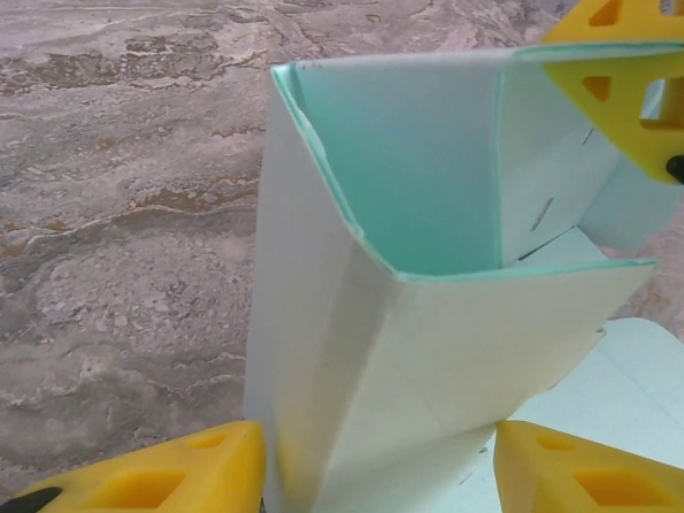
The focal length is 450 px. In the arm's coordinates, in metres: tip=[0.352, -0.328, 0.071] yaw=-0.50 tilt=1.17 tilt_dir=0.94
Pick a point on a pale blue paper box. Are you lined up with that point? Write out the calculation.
Pale blue paper box: pixel (391, 345)
Going straight down, the gripper lands at: (379, 446)
Offset right in the image ≈ -0.012 m (as if seen from straight overhead; perspective puts the point's pixel right of the landing spot)
Offset up in the image ≈ -0.005 m (as if seen from straight overhead; perspective puts the point's pixel above the landing spot)
Image right, in the arm's axes = (cos(yaw), sin(yaw)) = (cos(-0.50), sin(-0.50)) = (0.878, -0.479)
Image up, in the arm's axes = (-sin(yaw), cos(yaw)) = (0.479, 0.878)
Move = offset right × image right + offset up × image up = -0.012 × (0.878, -0.479) + (-0.005) × (0.479, 0.878) = (-0.013, 0.001) m
Goal = tip + move = (0.352, -0.328) + (-0.013, 0.001) = (0.339, -0.327) m
Distance to move = √((-0.013)² + 0.001²) = 0.013 m
Lined up (within 0.02 m)? 0.013 < 0.02, so yes
